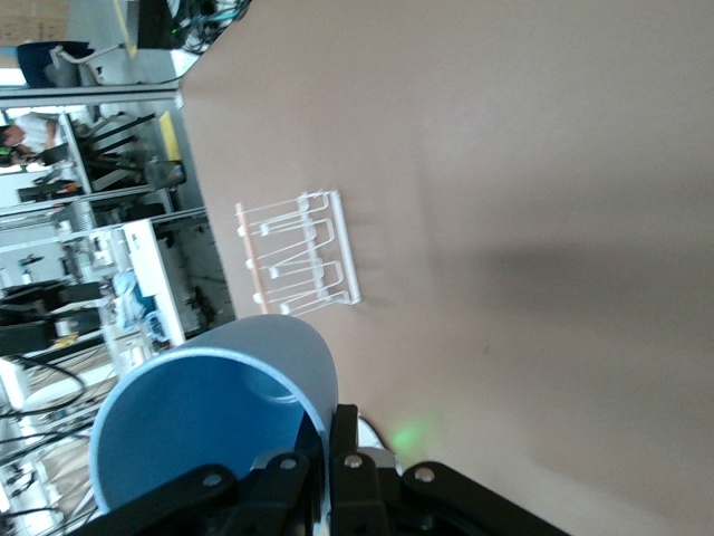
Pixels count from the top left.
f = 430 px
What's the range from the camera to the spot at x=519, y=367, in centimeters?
Somewhere near 63.2 centimeters.
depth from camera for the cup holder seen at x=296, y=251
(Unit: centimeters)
106.8 centimeters or so.
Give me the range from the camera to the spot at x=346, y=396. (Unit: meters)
Roughly 1.099 meters from the viewpoint.
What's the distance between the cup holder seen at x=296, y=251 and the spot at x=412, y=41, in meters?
I get 0.582 meters.
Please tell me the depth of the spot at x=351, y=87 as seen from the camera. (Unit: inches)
29.3 inches.
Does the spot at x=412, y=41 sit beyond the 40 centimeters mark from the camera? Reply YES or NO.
YES.
